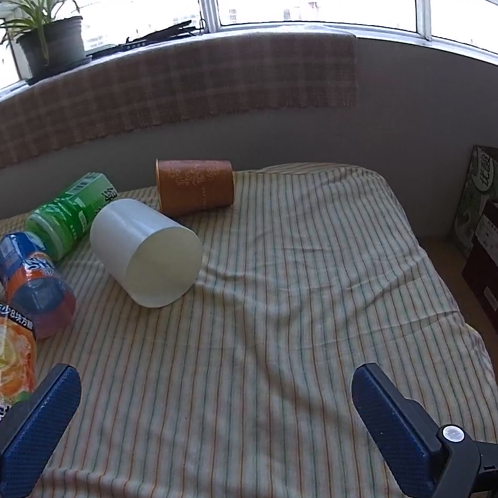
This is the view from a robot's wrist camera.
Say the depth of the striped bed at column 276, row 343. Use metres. 0.225 m
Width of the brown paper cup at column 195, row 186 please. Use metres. 0.083 m
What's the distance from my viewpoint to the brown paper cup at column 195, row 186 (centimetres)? 33.5 cm
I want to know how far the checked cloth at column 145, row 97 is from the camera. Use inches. 17.5 in
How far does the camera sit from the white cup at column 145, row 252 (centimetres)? 23.7 cm
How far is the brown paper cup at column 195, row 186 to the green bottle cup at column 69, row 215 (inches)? 5.7 in
